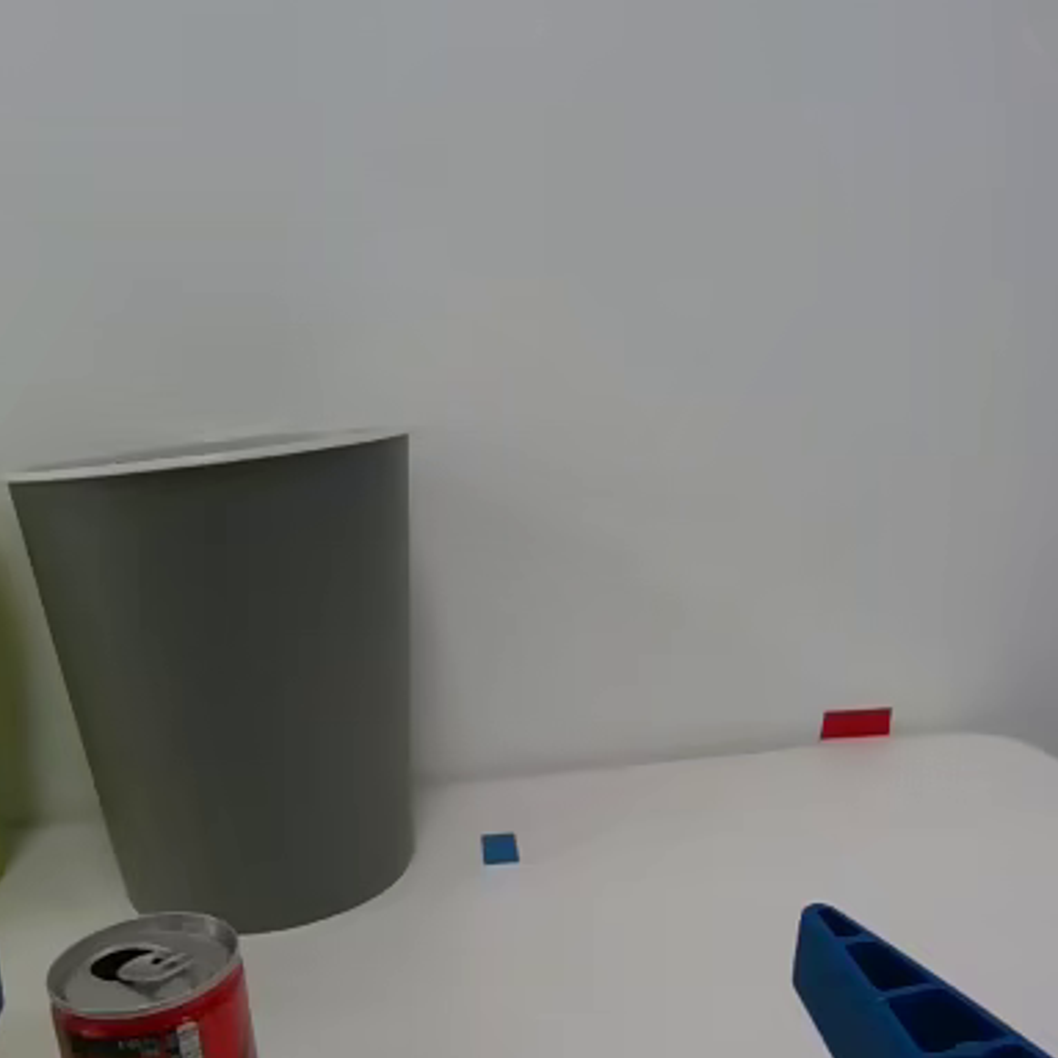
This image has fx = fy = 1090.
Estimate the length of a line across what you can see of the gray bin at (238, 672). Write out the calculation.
True size ≈ 16.5 cm
Edge pixels: (74, 700), (410, 672)
Size in pixels = √((410 − 74)² + (700 − 672)²) = 337 px
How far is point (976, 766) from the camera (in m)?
0.637
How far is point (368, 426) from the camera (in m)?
0.641
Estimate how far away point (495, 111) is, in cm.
59.7
